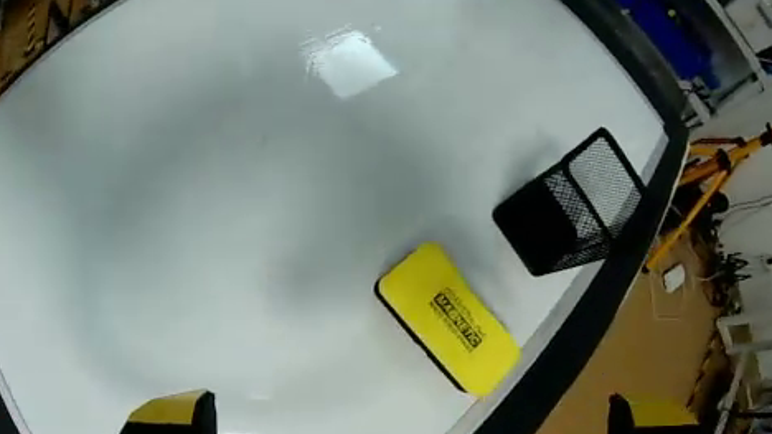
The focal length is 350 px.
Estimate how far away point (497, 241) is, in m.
0.285
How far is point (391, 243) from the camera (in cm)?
25.6
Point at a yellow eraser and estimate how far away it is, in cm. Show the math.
Location: (424, 289)
Opposite edges: (422, 346), (479, 299)
Apparent size = sqrt((479 - 422)^2 + (346 - 299)^2) = 74 px
Real size: about 5.2 cm
Distance from the camera = focal length * real size / apparent size = 350 * 5.2 / 74 = 24.6 cm
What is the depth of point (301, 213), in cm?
24.0
